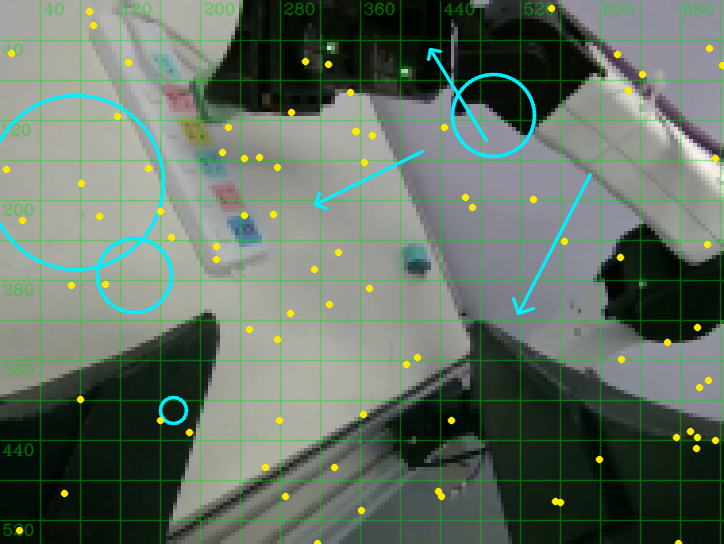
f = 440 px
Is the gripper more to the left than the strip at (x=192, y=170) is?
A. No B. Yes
A
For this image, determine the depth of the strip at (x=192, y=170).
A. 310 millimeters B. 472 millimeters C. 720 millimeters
B
